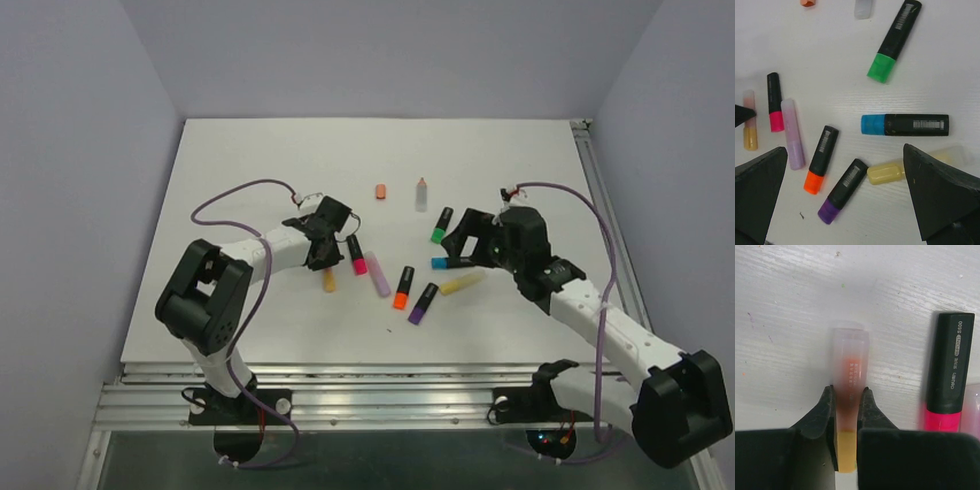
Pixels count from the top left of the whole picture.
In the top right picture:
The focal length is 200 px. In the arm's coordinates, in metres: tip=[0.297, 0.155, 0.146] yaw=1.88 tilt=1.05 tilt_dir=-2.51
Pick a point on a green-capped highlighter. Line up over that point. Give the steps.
Green-capped highlighter: pixel (894, 40)
Spot straight below the gripper: (894, 146)
Offset right in the image ≈ 0.011 m
Offset up in the image ≈ 0.129 m
Image right, in the arm's axes = (cos(yaw), sin(yaw)) = (cos(1.88), sin(1.88)) = (-0.304, 0.953)
Image up, in the arm's axes = (-sin(yaw), cos(yaw)) = (-0.953, -0.304)
Move = offset right × image right + offset up × image up = 0.011 × (-0.304, 0.953) + 0.129 × (-0.953, -0.304) = (-0.126, -0.029) m
New position = tip + move = (0.297, 0.155) + (-0.126, -0.029) = (0.171, 0.126) m
Distance to move = √((-0.126)² + (-0.029)²) = 0.129 m
Lined up already (within 0.02 m)? 0.129 ≥ 0.02, so no
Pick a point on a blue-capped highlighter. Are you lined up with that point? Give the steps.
Blue-capped highlighter: pixel (905, 124)
Spot straight below the gripper: (894, 146)
Offset right in the image ≈ 0.019 m
Offset up in the image ≈ 0.026 m
Image right, in the arm's axes = (cos(yaw), sin(yaw)) = (cos(1.88), sin(1.88)) = (-0.304, 0.953)
Image up, in the arm's axes = (-sin(yaw), cos(yaw)) = (-0.953, -0.304)
Move = offset right × image right + offset up × image up = 0.019 × (-0.304, 0.953) + 0.026 × (-0.953, -0.304) = (-0.031, 0.010) m
New position = tip + move = (0.297, 0.155) + (-0.031, 0.010) = (0.266, 0.165) m
Distance to move = √((-0.031)² + 0.010²) = 0.033 m
Lined up (within 0.02 m)? 0.033 ≥ 0.02, so no
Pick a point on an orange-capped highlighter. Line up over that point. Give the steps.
Orange-capped highlighter: pixel (820, 159)
Spot straight below the gripper: (894, 146)
Offset right in the image ≈ -0.107 m
Offset up in the image ≈ -0.018 m
Image right, in the arm's axes = (cos(yaw), sin(yaw)) = (cos(1.88), sin(1.88)) = (-0.304, 0.953)
Image up, in the arm's axes = (-sin(yaw), cos(yaw)) = (-0.953, -0.304)
Move = offset right × image right + offset up × image up = -0.107 × (-0.304, 0.953) + (-0.018) × (-0.953, -0.304) = (0.050, -0.096) m
New position = tip + move = (0.297, 0.155) + (0.050, -0.096) = (0.347, 0.059) m
Distance to move = √(0.050² + (-0.096)²) = 0.108 m
Lined up already (within 0.02 m)? 0.108 ≥ 0.02, so no
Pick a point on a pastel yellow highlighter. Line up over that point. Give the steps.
Pastel yellow highlighter: pixel (889, 172)
Spot straight below the gripper: (894, 146)
Offset right in the image ≈ -0.004 m
Offset up in the image ≈ -0.031 m
Image right, in the arm's axes = (cos(yaw), sin(yaw)) = (cos(1.88), sin(1.88)) = (-0.304, 0.953)
Image up, in the arm's axes = (-sin(yaw), cos(yaw)) = (-0.953, -0.304)
Move = offset right × image right + offset up × image up = -0.004 × (-0.304, 0.953) + (-0.031) × (-0.953, -0.304) = (0.031, 0.006) m
New position = tip + move = (0.297, 0.155) + (0.031, 0.006) = (0.328, 0.161) m
Distance to move = √(0.031² + 0.006²) = 0.032 m
Lined up already (within 0.02 m)? 0.032 ≥ 0.02, so no
